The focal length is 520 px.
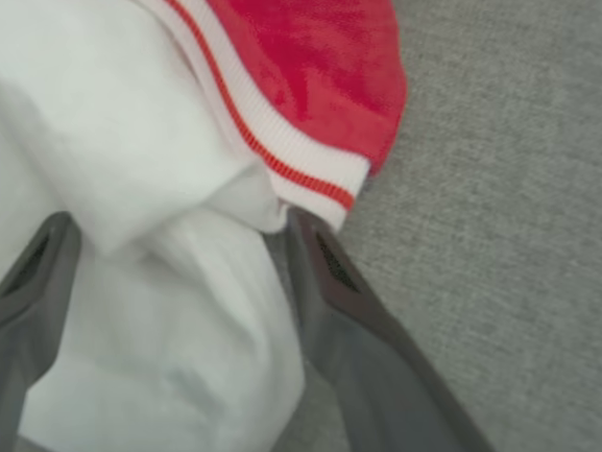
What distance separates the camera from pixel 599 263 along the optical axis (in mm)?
121

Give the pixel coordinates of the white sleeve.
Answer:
[38, 174]

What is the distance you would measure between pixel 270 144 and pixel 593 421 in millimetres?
79

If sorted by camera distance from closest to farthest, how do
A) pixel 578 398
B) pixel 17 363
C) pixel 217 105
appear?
1. pixel 17 363
2. pixel 217 105
3. pixel 578 398

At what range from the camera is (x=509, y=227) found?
0.397ft

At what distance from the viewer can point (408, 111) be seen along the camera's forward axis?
0.126 m

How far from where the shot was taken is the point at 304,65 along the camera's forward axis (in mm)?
111

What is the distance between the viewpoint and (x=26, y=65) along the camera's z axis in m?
0.075

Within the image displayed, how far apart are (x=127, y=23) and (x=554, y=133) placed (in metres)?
0.095

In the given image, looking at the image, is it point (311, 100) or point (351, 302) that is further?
point (311, 100)

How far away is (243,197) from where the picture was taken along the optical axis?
0.297ft

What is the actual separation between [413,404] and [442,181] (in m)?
0.060

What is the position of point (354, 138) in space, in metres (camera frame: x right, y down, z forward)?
(0.010, -0.018, 0.111)

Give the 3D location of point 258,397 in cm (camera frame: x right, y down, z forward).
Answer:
(-0.8, 2.9, 9.2)

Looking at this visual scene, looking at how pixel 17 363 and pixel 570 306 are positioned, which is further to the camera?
pixel 570 306

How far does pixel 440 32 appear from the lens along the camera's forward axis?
0.132m

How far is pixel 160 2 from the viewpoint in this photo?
0.087m
